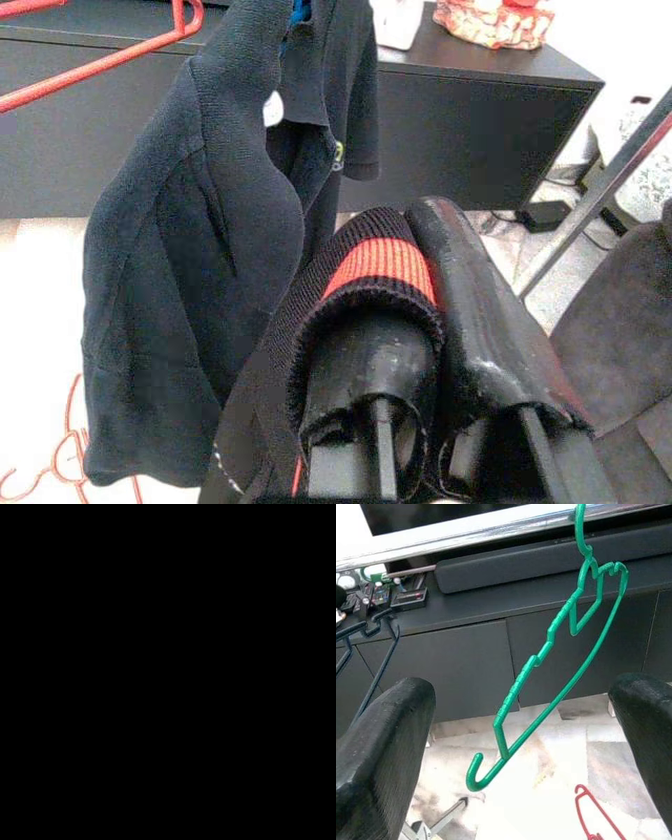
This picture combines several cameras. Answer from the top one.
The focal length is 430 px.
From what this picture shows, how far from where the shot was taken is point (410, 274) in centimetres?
6.2

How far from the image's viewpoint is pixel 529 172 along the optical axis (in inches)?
35.61

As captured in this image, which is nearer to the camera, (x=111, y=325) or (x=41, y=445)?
(x=111, y=325)

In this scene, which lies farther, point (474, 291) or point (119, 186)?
point (119, 186)

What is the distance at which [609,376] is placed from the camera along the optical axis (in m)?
0.68

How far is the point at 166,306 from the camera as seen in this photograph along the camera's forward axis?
22.9cm

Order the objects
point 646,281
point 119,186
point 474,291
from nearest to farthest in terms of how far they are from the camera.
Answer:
point 474,291 → point 119,186 → point 646,281

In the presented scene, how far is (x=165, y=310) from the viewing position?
23.0 cm

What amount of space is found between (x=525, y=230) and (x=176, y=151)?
126.1 centimetres

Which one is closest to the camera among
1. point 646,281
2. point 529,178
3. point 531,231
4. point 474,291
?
point 474,291

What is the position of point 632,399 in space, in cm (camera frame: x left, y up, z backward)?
(-45.0, -23.7, -64.9)

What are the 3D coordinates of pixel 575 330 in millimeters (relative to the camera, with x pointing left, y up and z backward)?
(-415, -150, -742)

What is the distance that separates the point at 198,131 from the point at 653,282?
683 mm

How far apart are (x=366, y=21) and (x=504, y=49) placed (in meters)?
0.61

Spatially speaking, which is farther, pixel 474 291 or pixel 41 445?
pixel 41 445

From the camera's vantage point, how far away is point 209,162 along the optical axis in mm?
204

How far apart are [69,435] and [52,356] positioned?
0.16m

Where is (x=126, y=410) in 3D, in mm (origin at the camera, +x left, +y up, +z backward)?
(133, -105, -268)

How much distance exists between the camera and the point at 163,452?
317 millimetres

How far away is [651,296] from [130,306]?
27.42 inches

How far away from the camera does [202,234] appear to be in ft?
0.74

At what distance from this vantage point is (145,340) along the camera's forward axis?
238 mm

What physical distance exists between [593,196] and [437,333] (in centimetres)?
55.8
